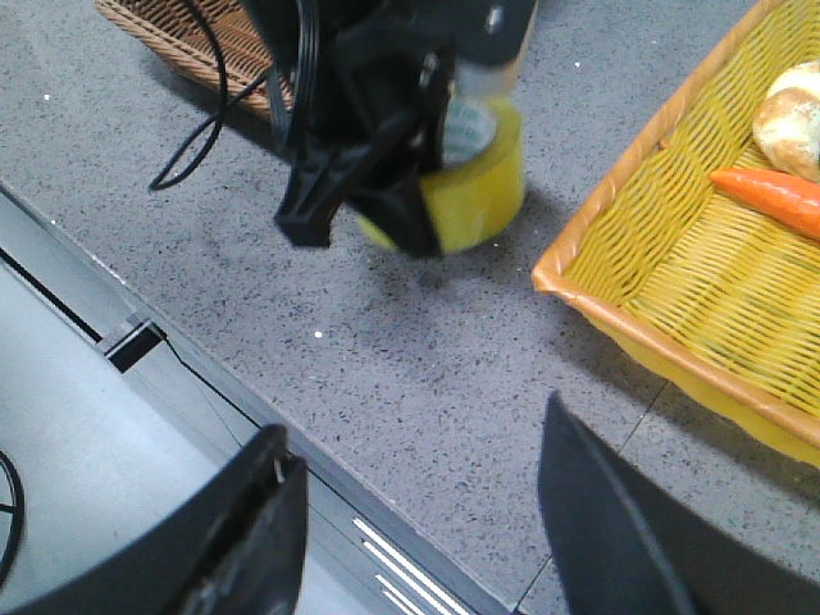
[request] my fingertips and the yellow basket at pixel [705, 288], less than 610 millimeters apart? Answer in JSON.
[reply] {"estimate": true}
[request] In the direction the gripper is pointing, how far off is the carrot at pixel [787, 197], in millimetres? Answer in JSON.
[reply] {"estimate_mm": 284}
[request] Is the tape at pixel [474, 197] to the gripper's left or to its right? Answer in JSON.
[reply] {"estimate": "right"}
[request] Right or left: which way to slide the gripper toward the carrot at pixel [787, 197]? Answer in JSON.
[reply] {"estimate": "right"}
